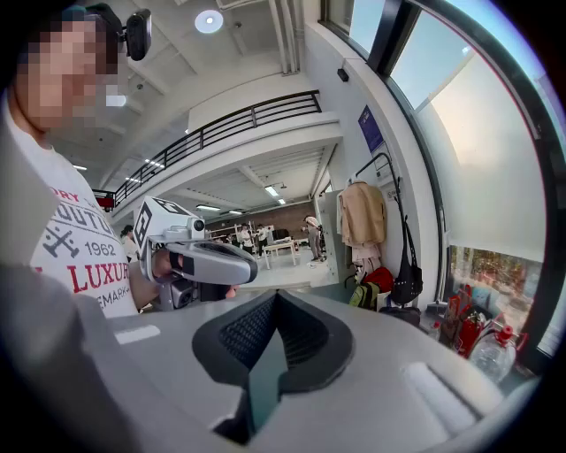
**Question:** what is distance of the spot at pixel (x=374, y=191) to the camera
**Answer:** Its depth is about 1.37 meters.

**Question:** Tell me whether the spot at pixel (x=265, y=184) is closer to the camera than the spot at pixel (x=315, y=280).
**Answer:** no

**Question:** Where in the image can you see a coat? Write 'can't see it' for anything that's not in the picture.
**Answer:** (x=363, y=217)

